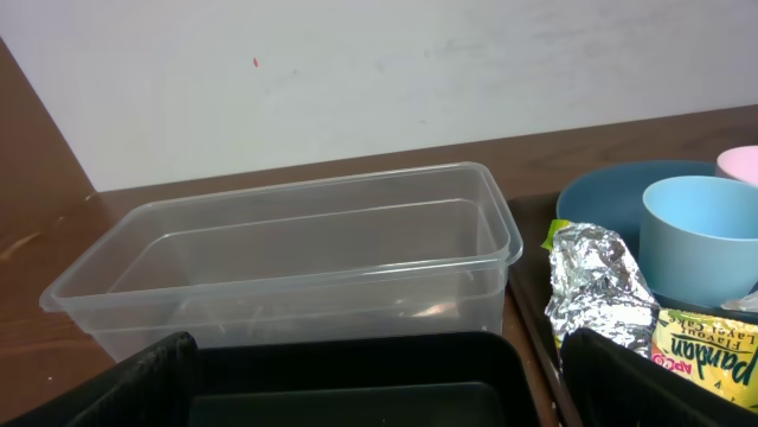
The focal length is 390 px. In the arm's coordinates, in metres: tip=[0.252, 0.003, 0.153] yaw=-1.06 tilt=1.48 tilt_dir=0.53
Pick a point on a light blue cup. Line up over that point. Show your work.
Light blue cup: at (693, 237)
Going straight down, the gripper lands: below the image
Offset right in the image ≈ 0.175 m
Offset up in the image ≈ 0.122 m
Image right, in the arm's axes = (cos(yaw), sin(yaw)) = (cos(-1.06), sin(-1.06)) = (0.489, -0.872)
Image up, in the arm's axes = (-sin(yaw), cos(yaw)) = (0.872, 0.489)
Move = offset right × image right + offset up × image up = 0.175 × (0.489, -0.872) + 0.122 × (0.872, 0.489) = (0.192, -0.093) m
New position = tip + move = (0.252, 0.003) + (0.192, -0.093) = (0.444, -0.090) m
Distance to move = √(0.192² + (-0.093)²) = 0.213 m
Lined up to begin with (within 0.02 m)? 0.213 ≥ 0.02, so no
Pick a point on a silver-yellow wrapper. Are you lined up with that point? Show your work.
Silver-yellow wrapper: at (601, 301)
Going straight down, the gripper lands: below the image
Offset right in the image ≈ 0.126 m
Offset up in the image ≈ 0.117 m
Image right, in the arm's axes = (cos(yaw), sin(yaw)) = (cos(-1.06), sin(-1.06)) = (0.489, -0.872)
Image up, in the arm's axes = (-sin(yaw), cos(yaw)) = (0.872, 0.489)
Move = offset right × image right + offset up × image up = 0.126 × (0.489, -0.872) + 0.117 × (0.872, 0.489) = (0.164, -0.053) m
New position = tip + move = (0.252, 0.003) + (0.164, -0.053) = (0.416, -0.050) m
Distance to move = √(0.164² + (-0.053)²) = 0.172 m
Lined up (within 0.02 m)? 0.172 ≥ 0.02, so no
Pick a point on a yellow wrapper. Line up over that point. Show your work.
Yellow wrapper: at (704, 344)
Going straight down, the gripper lands: below the image
Offset right in the image ≈ 0.173 m
Offset up in the image ≈ 0.088 m
Image right, in the arm's axes = (cos(yaw), sin(yaw)) = (cos(-1.06), sin(-1.06)) = (0.489, -0.872)
Image up, in the arm's axes = (-sin(yaw), cos(yaw)) = (0.872, 0.489)
Move = offset right × image right + offset up × image up = 0.173 × (0.489, -0.872) + 0.088 × (0.872, 0.489) = (0.161, -0.108) m
New position = tip + move = (0.252, 0.003) + (0.161, -0.108) = (0.413, -0.105) m
Distance to move = √(0.161² + (-0.108)²) = 0.194 m
Lined up to begin with (within 0.02 m)? 0.194 ≥ 0.02, so no
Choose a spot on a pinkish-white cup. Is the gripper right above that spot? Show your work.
Pinkish-white cup: at (738, 159)
Going straight down, the gripper lands: below the image
Offset right in the image ≈ 0.254 m
Offset up in the image ≈ 0.198 m
Image right, in the arm's axes = (cos(yaw), sin(yaw)) = (cos(-1.06), sin(-1.06)) = (0.489, -0.872)
Image up, in the arm's axes = (-sin(yaw), cos(yaw)) = (0.872, 0.489)
Move = offset right × image right + offset up × image up = 0.254 × (0.489, -0.872) + 0.198 × (0.872, 0.489) = (0.297, -0.125) m
New position = tip + move = (0.252, 0.003) + (0.297, -0.125) = (0.549, -0.122) m
Distance to move = √(0.297² + (-0.125)²) = 0.322 m
Lined up (within 0.02 m)? 0.322 ≥ 0.02, so no
